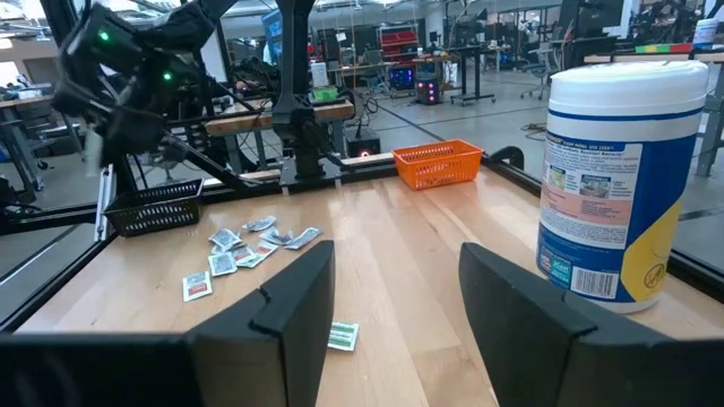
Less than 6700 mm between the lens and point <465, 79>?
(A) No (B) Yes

(B) Yes

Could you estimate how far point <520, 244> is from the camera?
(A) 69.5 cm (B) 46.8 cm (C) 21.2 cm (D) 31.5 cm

(B) 46.8 cm

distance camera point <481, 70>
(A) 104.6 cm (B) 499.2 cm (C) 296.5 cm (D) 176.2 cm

(B) 499.2 cm

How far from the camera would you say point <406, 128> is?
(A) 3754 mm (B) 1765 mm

(A) 3754 mm

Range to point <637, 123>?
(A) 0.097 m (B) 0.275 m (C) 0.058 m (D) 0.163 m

(B) 0.275 m

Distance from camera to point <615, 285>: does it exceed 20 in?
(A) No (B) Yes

(A) No

